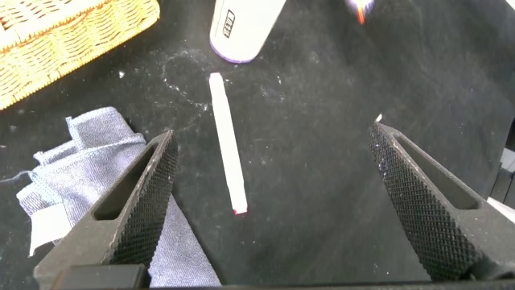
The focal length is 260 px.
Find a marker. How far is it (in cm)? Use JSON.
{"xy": [227, 144], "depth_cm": 27.1}
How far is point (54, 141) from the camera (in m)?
0.232
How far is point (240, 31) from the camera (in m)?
0.265
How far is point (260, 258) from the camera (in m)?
0.253
